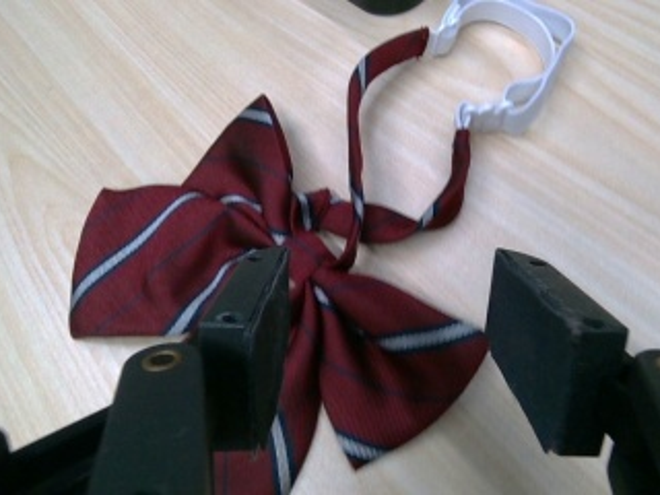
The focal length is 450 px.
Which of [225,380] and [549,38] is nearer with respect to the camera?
[225,380]

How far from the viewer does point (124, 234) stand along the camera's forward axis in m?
0.170

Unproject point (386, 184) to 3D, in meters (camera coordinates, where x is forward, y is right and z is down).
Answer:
(0.169, 0.022, -0.024)

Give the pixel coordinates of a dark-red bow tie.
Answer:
[308,256]

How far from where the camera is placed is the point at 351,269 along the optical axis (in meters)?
0.161

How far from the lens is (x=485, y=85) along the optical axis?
17.6 cm

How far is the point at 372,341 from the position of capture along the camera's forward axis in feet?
0.452

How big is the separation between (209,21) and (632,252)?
0.678 feet

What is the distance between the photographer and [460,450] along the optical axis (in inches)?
5.25

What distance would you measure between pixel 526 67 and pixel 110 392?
200mm

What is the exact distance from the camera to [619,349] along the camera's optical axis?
0.067 meters

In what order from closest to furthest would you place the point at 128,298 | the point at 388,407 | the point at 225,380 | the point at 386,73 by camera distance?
1. the point at 225,380
2. the point at 388,407
3. the point at 128,298
4. the point at 386,73

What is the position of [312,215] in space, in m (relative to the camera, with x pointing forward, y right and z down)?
(0.162, -0.006, -0.011)

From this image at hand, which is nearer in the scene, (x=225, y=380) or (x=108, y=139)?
(x=225, y=380)

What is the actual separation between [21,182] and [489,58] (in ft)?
0.690

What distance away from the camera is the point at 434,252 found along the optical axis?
0.157 meters

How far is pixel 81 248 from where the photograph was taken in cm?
17.1

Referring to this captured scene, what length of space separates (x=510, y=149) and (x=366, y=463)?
12.0cm
